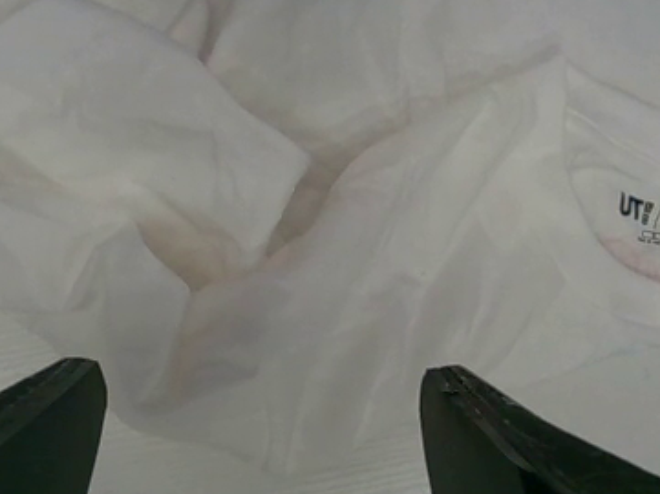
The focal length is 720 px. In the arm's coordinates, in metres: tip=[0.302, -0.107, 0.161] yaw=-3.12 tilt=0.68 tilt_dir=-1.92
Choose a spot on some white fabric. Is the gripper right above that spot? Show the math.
White fabric: at (306, 123)
Going straight down, the gripper lands at: (184, 264)
Error right in the picture ~ 0.046 m
Error up in the picture ~ 0.049 m
Picture right, in the arm's axes = (cos(yaw), sin(yaw)) = (cos(-3.12), sin(-3.12)) = (-1.000, -0.022)
Picture up, in the arm's axes = (-sin(yaw), cos(yaw)) = (0.022, -1.000)
Move = error right * picture right + error up * picture up = 0.046 * (-1.000, -0.022) + 0.049 * (0.022, -1.000) = (-0.045, -0.050) m
New position = tip + move = (0.302, -0.107) + (-0.045, -0.050) = (0.257, -0.157) m
Length of the move = sqrt((-0.045)**2 + (-0.050)**2) = 0.067 m
Lined up (within 0.02 m)? 0.067 >= 0.02, so no
